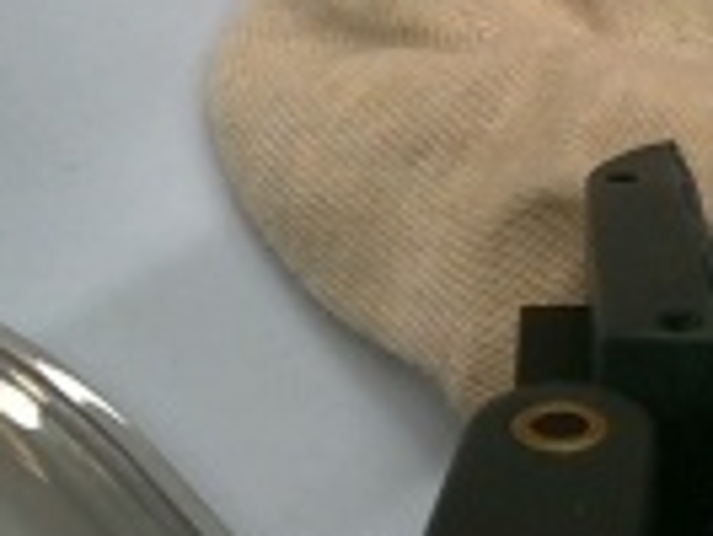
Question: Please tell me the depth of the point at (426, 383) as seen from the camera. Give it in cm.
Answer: 11.4 centimeters

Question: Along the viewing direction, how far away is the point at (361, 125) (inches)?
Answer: 4.4 inches

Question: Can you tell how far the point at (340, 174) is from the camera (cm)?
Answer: 11.1 centimeters

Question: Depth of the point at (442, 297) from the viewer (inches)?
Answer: 4.2 inches

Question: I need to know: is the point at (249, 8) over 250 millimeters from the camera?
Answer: no

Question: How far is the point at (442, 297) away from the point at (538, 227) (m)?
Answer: 0.011 meters

